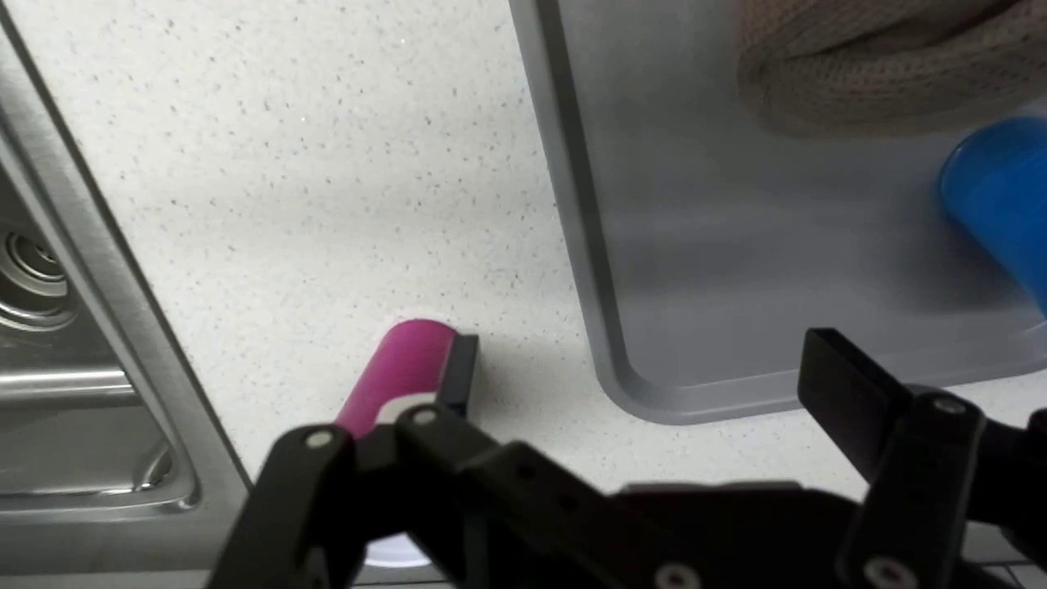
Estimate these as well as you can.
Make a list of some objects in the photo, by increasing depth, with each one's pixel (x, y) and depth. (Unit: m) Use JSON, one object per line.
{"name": "brown cloth", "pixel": [806, 68], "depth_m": 0.239}
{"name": "blue plastic cup", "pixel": [994, 183], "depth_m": 0.274}
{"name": "magenta cylindrical container", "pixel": [411, 358], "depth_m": 0.333}
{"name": "gray plastic tray", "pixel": [703, 243], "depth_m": 0.338}
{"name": "stainless steel sink", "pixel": [117, 469], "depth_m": 0.490}

